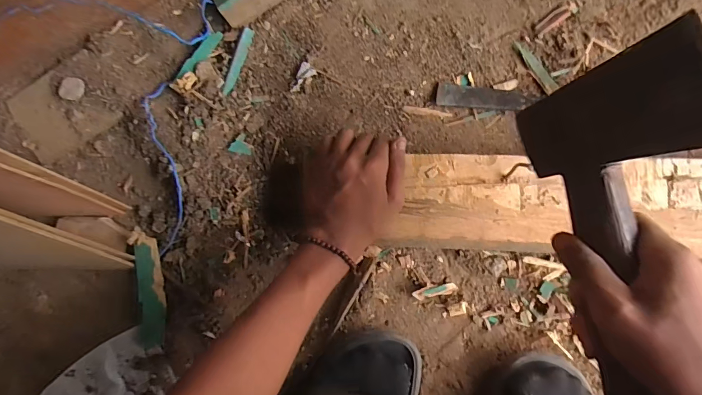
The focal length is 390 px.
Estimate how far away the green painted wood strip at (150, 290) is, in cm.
43.2
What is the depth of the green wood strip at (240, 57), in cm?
44.5
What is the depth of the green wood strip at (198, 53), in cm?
44.6
